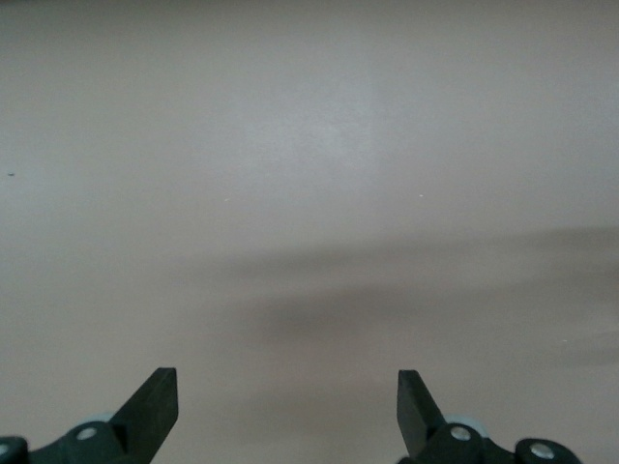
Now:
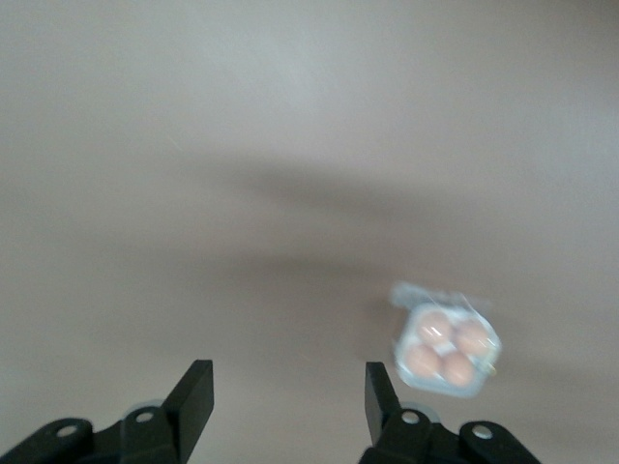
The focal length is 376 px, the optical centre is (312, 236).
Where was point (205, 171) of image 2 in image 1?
[447, 205]
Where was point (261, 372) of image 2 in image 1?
[531, 367]
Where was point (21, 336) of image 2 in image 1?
[324, 390]
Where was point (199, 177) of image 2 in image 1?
[444, 211]
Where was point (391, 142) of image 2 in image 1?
[588, 134]
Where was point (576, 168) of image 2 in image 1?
out of view
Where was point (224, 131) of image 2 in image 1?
[456, 170]
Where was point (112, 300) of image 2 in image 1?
[392, 336]
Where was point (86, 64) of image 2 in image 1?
[347, 156]
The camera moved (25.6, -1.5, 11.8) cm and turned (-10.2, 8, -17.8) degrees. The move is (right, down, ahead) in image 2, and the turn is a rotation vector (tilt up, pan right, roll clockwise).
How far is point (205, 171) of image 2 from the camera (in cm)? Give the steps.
In image 1: (447, 205)
Lens distortion: small
Corrected for the turn = (447, 205) rotated by (10.2, -8, 17.8) degrees = (406, 174)
Disparity in x = 406 - 205 = 201 px
Pixels from centre = 406 - 312 = 94 px
Depth = (focal length × move right - pixels from centre × move ahead) / disparity = (376 × 25.6 - 94 × 11.8) / 201 = (9625.6 - 1109.2) / 201 = 8516.4 / 201 = 42.4 cm
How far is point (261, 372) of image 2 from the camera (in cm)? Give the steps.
In image 1: (531, 367)
Lens distortion: small
Corrected for the turn = (531, 367) rotated by (10.2, -8, 17.8) degrees = (423, 337)
Disparity in x = 423 - 261 = 162 px
Pixels from centre = 423 - 312 = 111 px
Depth = (focal length × move right - pixels from centre × move ahead) / disparity = (376 × 25.6 - 111 × 11.8) / 162 = (9625.6 - 1309.8) / 162 = 8315.8 / 162 = 51.3 cm
